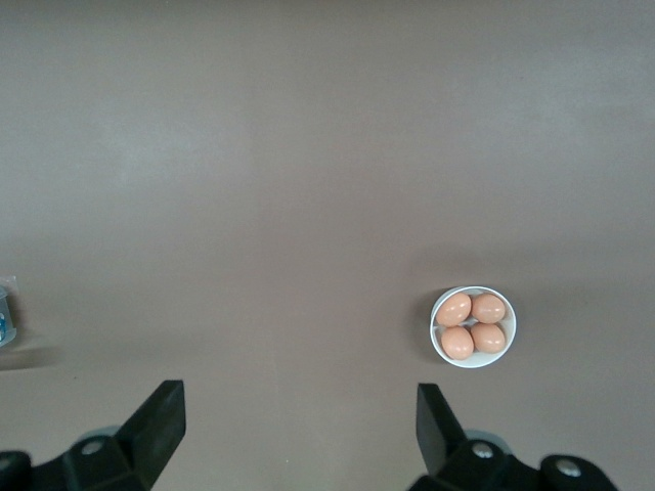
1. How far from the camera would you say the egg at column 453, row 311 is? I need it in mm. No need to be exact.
541 millimeters
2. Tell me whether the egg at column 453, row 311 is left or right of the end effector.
Right
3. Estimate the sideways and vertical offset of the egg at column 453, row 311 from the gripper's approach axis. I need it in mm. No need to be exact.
184 millimeters to the right; 72 millimeters down
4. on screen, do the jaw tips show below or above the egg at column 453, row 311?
Below
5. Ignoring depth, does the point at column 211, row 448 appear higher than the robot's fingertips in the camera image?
No
